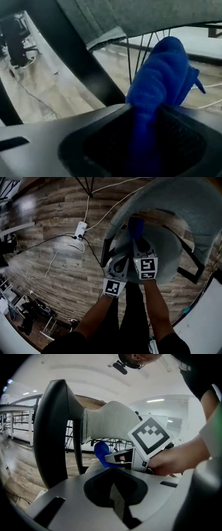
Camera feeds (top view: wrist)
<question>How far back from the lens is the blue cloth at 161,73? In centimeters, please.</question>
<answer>Approximately 11.3 centimeters.</answer>
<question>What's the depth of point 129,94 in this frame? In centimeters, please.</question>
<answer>Roughly 12.0 centimeters.</answer>
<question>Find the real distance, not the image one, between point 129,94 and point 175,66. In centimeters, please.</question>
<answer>About 5.3 centimeters.</answer>
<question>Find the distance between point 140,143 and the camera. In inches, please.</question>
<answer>Approximately 4.6 inches.</answer>
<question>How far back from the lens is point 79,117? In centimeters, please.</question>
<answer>Close to 9.1 centimeters.</answer>
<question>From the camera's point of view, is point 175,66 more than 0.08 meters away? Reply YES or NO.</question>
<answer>YES.</answer>
